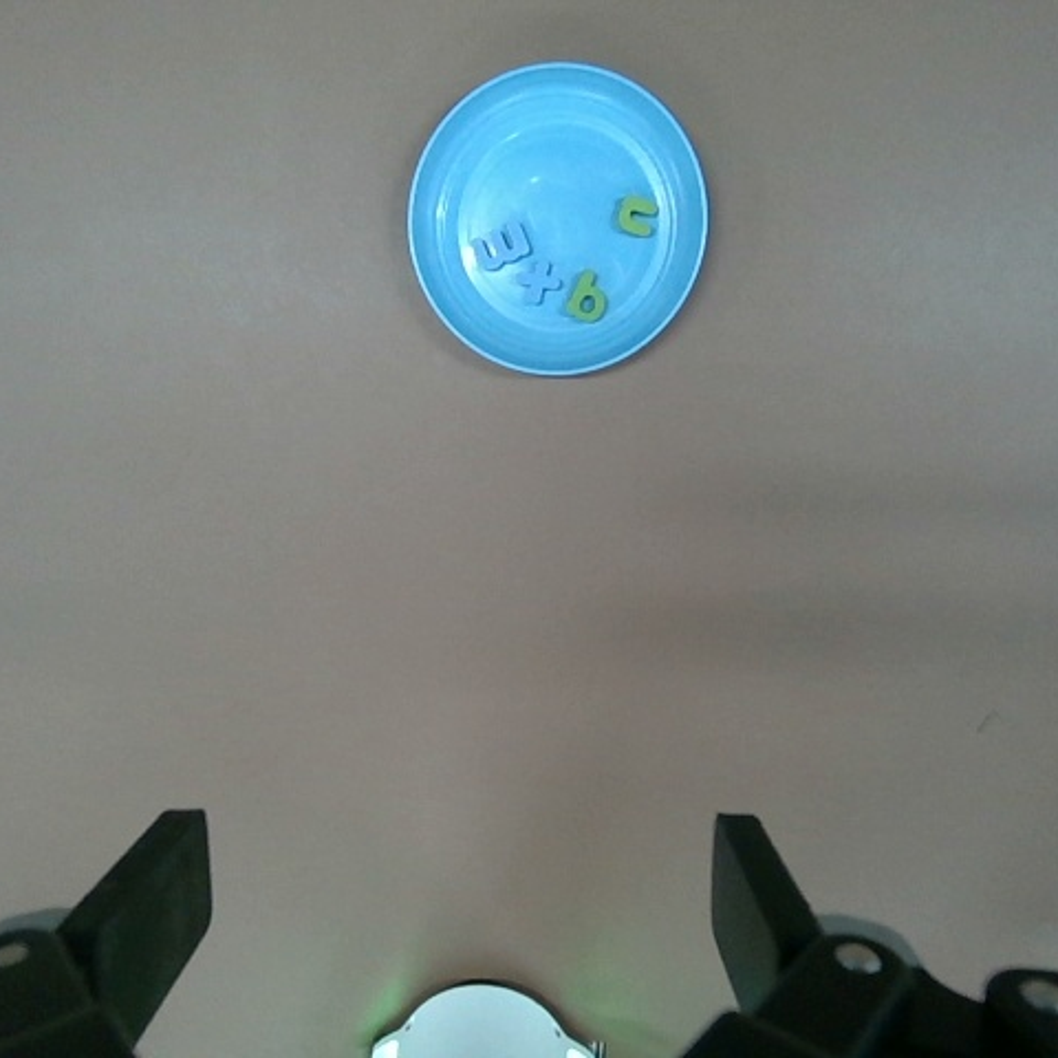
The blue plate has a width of 199 mm.
